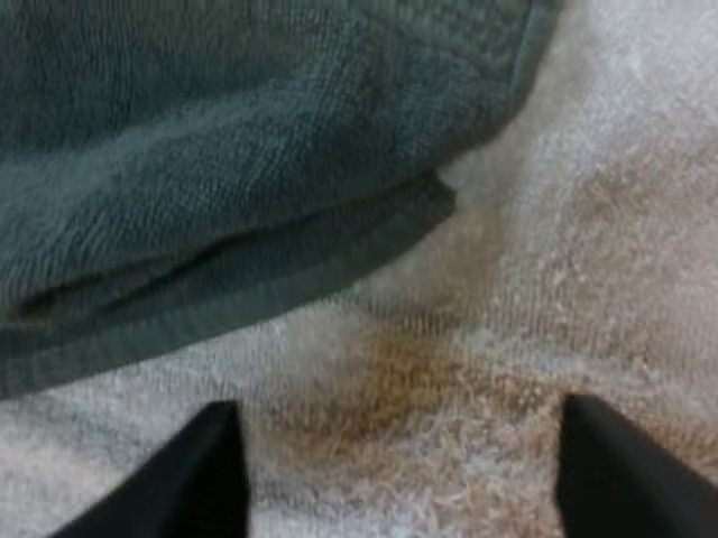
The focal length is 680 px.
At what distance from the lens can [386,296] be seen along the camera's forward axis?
0.226 m

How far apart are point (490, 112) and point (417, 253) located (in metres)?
0.051

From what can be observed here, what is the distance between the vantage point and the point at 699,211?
0.222 metres

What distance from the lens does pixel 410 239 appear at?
0.220m

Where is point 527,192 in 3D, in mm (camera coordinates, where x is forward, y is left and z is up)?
(228, -53, 29)

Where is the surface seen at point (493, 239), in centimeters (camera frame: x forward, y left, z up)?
(22.6, -4.2, 1.3)

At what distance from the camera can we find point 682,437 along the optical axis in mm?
212

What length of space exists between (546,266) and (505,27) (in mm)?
77

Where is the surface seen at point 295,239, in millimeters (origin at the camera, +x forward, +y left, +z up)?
(204, 21, 12)

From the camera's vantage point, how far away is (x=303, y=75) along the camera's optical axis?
19.2 centimetres

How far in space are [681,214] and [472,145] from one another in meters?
0.071

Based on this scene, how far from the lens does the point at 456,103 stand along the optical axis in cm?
21.3

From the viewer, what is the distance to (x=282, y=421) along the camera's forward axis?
0.223m

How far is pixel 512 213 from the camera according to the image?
0.745 feet

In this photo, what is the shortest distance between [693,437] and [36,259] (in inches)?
7.69

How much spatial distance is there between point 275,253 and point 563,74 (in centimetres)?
11.6

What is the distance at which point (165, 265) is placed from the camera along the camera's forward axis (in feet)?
0.648
